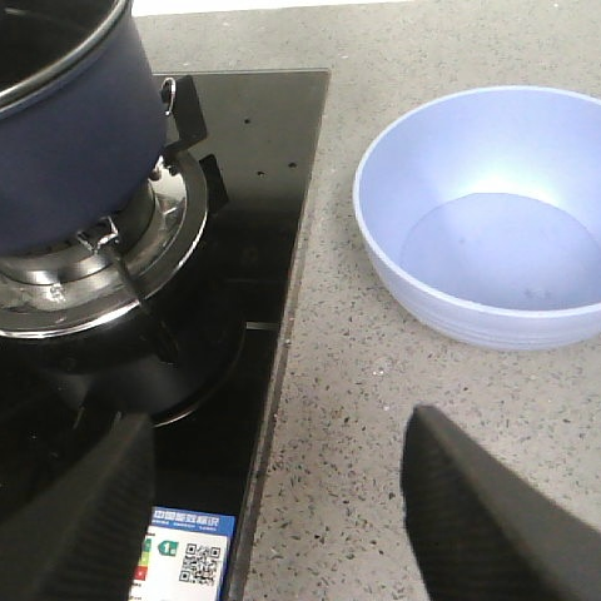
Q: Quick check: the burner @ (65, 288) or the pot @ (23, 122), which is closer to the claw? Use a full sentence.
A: Of the two candidates, the burner @ (65, 288) and the pot @ (23, 122), the one nearest the TCP is the pot.
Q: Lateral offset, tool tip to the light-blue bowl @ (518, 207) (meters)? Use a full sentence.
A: The off-center distance of the light-blue bowl @ (518, 207) from the gripper centerline is 0.138 meters to the right.
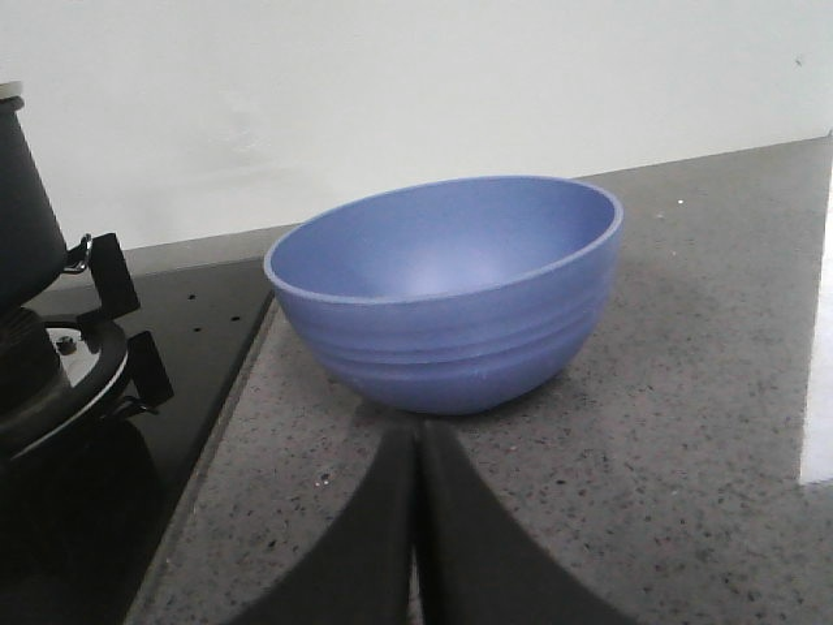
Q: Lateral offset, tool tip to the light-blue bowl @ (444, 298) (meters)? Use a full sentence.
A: The off-center distance of the light-blue bowl @ (444, 298) from the gripper centerline is 0.008 meters to the right.
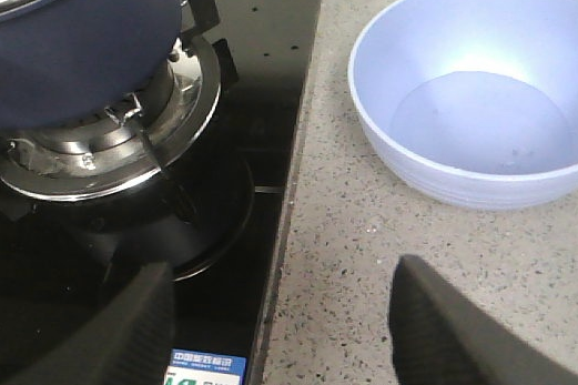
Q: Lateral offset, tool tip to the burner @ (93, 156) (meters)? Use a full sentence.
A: The off-center distance of the burner @ (93, 156) from the gripper centerline is 0.127 meters to the left.
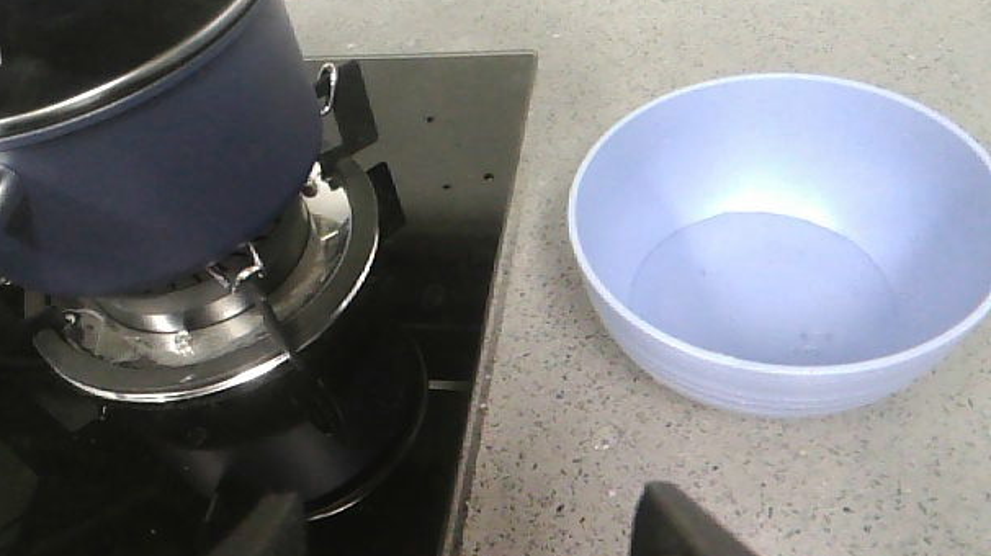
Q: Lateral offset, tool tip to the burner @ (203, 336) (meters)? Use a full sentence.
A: The off-center distance of the burner @ (203, 336) from the gripper centerline is 0.121 meters to the left.
